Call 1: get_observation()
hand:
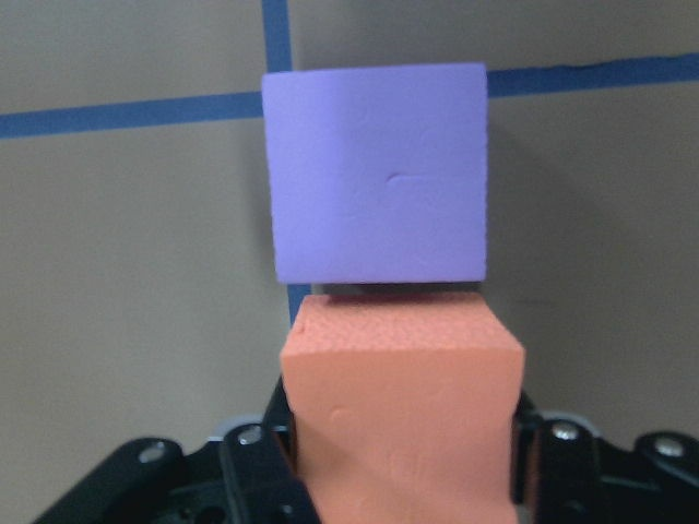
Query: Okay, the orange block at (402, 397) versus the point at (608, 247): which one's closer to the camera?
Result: the orange block at (402, 397)
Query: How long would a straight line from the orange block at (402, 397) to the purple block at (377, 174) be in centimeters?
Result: 5.9 cm
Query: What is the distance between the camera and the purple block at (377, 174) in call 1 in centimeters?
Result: 13.9 cm
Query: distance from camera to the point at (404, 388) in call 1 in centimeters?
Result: 12.6 cm
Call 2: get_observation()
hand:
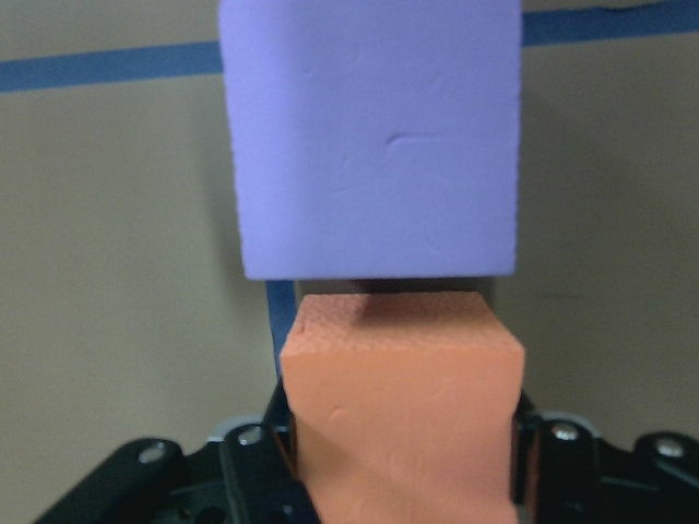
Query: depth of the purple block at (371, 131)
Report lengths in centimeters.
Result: 10.4 cm
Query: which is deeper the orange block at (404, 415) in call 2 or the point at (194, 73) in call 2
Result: the point at (194, 73) in call 2
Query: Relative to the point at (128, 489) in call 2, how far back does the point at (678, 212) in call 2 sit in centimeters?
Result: 7.2 cm
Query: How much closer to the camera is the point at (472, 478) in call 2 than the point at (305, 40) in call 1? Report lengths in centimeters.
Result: 6.7 cm
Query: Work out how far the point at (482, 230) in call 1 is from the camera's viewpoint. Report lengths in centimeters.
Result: 14.0 cm
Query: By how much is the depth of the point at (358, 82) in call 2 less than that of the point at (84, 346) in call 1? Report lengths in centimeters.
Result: 12.2 cm
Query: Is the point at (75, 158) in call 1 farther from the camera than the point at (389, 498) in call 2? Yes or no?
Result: yes
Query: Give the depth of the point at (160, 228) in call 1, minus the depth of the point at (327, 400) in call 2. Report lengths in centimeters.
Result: 8.8 cm
